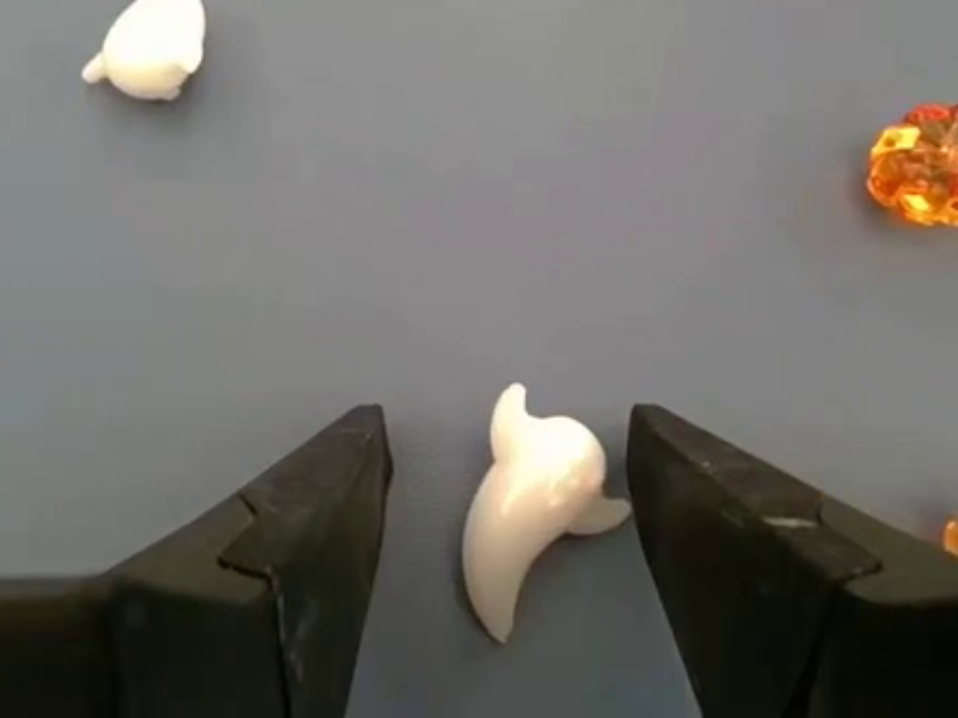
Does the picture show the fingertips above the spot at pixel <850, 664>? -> yes
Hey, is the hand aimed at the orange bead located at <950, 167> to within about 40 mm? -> no
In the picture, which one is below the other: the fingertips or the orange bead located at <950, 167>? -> the fingertips
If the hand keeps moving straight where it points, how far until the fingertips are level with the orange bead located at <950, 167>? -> 27 mm
